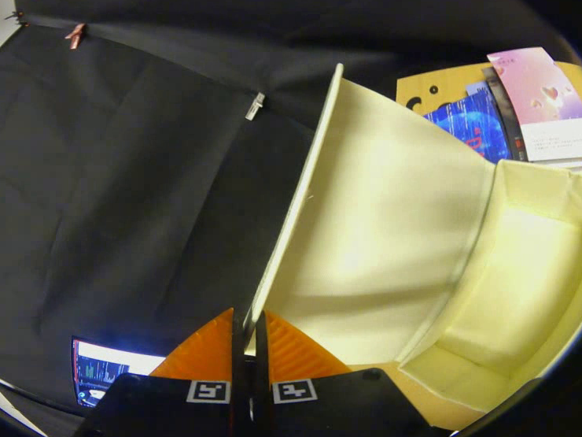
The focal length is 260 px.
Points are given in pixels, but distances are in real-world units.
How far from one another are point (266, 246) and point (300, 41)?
72.8cm

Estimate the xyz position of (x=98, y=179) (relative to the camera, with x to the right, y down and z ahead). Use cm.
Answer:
(-49.6, -11.2, 53.0)

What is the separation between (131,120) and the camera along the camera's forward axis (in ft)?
1.835

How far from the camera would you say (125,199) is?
575 millimetres

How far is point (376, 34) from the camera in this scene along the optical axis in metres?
0.452

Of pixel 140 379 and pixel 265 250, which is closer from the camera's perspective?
pixel 140 379

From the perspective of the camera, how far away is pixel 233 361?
88 millimetres

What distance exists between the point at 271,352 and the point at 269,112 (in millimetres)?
841

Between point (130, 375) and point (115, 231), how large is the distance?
64.9 centimetres

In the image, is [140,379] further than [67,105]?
No

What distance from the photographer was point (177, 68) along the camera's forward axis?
0.604m

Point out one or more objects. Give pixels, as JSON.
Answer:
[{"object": "open box", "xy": [528, 291]}]

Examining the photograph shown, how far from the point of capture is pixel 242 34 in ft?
1.732

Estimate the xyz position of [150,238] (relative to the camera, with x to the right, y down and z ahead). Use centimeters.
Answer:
(-37.5, 6.8, 62.2)

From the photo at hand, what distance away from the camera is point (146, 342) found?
0.624m

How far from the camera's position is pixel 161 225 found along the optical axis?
636 mm

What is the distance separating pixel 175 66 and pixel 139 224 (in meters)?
0.562
